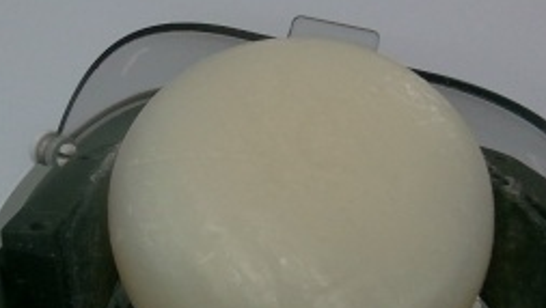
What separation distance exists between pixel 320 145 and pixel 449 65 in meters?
0.118

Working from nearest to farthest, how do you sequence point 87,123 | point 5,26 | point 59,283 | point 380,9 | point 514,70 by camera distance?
point 59,283 → point 87,123 → point 514,70 → point 380,9 → point 5,26

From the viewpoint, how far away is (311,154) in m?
0.074

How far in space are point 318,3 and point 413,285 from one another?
0.155 meters

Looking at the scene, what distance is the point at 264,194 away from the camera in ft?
0.233

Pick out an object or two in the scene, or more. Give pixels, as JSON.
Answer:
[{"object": "clear-lidded soap dish", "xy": [117, 74]}]

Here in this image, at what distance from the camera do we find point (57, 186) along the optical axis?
7.5cm

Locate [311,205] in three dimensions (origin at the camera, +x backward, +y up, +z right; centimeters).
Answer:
(-7.1, -0.8, 0.6)

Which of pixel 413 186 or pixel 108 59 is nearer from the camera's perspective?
pixel 413 186

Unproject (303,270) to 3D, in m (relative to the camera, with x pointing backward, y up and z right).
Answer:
(-0.066, -0.016, 0.004)

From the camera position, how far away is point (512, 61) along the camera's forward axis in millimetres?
172

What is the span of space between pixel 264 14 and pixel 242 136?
0.443 ft

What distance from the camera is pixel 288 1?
7.89 inches

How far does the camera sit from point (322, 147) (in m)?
0.075

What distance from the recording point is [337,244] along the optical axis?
0.223 ft

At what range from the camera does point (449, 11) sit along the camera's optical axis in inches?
7.36

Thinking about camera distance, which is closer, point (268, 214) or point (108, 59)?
point (268, 214)
